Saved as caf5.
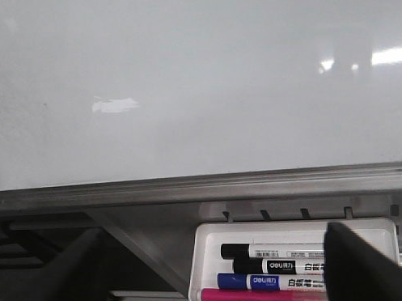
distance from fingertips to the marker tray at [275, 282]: 28.5 cm
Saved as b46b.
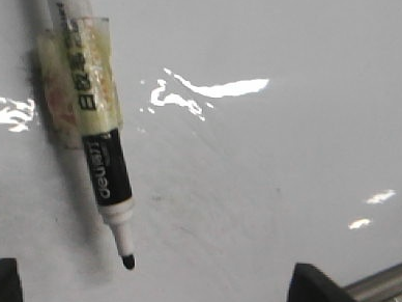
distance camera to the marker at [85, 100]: 18.3 cm
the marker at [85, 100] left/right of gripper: Left
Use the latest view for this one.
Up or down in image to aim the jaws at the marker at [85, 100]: Up
